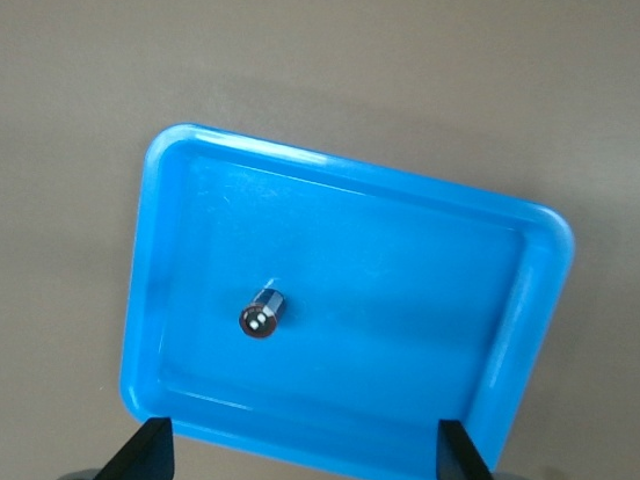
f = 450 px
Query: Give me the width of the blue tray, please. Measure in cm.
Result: 33.4
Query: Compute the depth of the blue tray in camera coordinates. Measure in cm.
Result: 38.3
